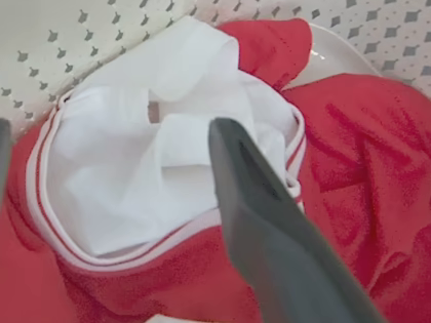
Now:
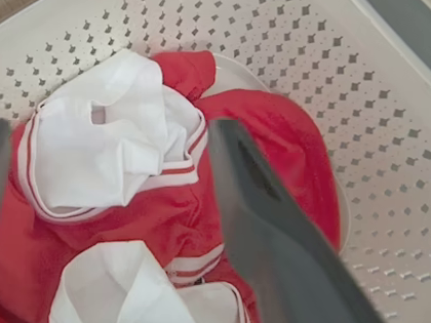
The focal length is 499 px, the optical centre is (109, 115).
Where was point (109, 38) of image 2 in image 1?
[169, 0]
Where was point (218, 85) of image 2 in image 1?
[313, 68]
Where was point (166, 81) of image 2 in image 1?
[243, 63]
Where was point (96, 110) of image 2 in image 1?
[151, 105]
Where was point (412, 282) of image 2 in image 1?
out of view
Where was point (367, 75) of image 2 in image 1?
out of view
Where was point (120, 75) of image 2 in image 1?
[188, 55]
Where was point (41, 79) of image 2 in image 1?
[68, 64]
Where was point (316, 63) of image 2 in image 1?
out of view
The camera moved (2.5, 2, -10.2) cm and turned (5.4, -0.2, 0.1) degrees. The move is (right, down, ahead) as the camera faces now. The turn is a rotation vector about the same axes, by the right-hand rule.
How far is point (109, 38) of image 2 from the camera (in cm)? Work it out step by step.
In image 1: (169, 0)
Lens distortion: small
With the camera's turn undone = (169, 0) rotated by (-5.4, 0.2, -0.1) degrees = (170, 48)
Parallax in x = 170 - 109 = 61 px
Pixels from centre = 170 - 109 = 61 px
Depth = (focal length · move right - pixels from centre · move ahead) / parallax = (499 · 2.5 - 61 · (-10.2)) / 61 = (1247.5 - (-622.2)) / 61 = 1869.7 / 61 = 30.7 cm
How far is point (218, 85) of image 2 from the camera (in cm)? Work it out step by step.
In image 1: (313, 68)
Lens distortion: small
With the camera's turn undone = (313, 68) rotated by (-5.4, 0.2, -0.1) degrees = (314, 115)
Parallax in x = 314 - 218 = 96 px
Pixels from centre = 314 - 109 = 205 px
Depth = (focal length · move right - pixels from centre · move ahead) / parallax = (499 · 2.5 - 205 · (-10.2)) / 96 = (1247.5 - (-2091)) / 96 = 3338.5 / 96 = 34.8 cm
